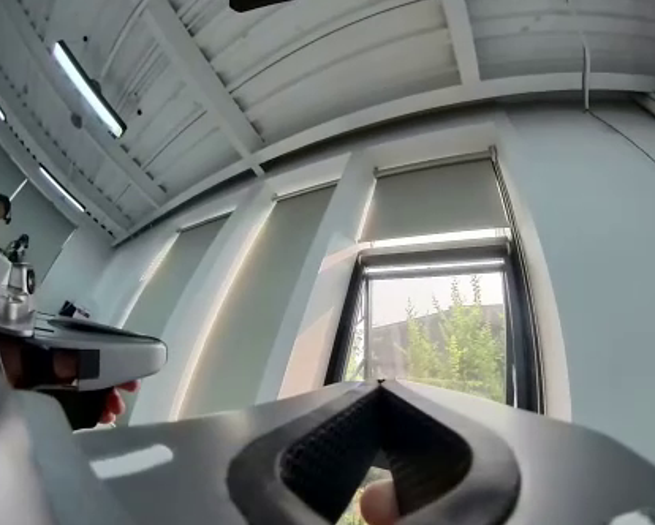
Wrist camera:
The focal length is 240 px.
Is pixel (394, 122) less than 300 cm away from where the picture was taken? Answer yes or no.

yes

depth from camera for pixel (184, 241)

265.6 cm

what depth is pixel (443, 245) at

96.0 cm

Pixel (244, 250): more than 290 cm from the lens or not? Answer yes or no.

no

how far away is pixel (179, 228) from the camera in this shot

291.7 cm

